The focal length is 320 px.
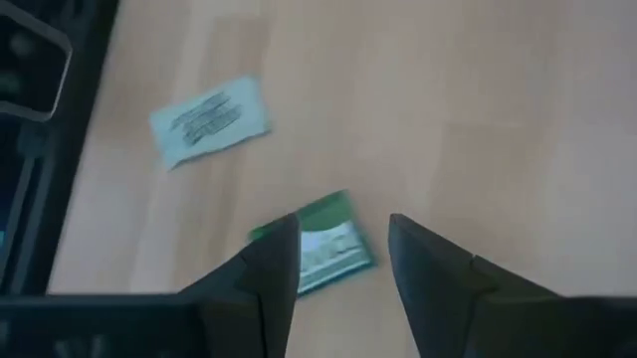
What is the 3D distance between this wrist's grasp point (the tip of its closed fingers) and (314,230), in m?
0.044

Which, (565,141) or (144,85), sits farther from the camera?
(144,85)

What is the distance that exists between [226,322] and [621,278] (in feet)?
0.556

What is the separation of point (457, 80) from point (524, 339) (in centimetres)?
13.3

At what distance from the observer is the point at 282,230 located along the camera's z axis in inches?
3.47

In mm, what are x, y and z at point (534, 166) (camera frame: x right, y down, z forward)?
(99, -5, 145)

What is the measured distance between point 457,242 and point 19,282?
0.221 meters

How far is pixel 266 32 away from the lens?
0.172 metres

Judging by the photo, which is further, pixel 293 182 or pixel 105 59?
pixel 105 59

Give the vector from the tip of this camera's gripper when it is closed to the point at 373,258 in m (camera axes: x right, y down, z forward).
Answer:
(0.016, 0.019, 0.040)

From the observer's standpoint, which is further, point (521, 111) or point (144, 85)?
point (144, 85)

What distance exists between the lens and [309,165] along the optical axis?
15.9cm

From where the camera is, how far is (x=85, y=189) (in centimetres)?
17.4

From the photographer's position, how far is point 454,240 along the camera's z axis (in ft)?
0.478

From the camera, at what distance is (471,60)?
0.508ft

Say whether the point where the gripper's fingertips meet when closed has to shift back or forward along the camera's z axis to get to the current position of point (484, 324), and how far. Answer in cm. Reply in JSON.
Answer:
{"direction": "back", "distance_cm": 5.1}

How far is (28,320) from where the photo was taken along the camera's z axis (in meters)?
0.036

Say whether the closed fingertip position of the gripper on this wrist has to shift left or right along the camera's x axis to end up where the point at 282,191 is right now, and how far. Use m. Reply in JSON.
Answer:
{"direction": "left", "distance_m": 0.028}

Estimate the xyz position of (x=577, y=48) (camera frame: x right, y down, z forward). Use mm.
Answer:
(121, -60, 149)

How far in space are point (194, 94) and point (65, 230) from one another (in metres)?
0.102

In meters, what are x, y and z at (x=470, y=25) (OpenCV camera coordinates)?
(0.075, -0.074, 0.157)

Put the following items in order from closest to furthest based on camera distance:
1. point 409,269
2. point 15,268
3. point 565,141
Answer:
point 409,269 → point 565,141 → point 15,268

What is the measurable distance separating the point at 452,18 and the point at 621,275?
13.7cm

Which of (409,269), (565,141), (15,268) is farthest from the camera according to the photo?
(15,268)

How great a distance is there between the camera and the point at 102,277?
167 millimetres

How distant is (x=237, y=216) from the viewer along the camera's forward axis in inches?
6.32

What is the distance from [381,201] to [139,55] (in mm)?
156
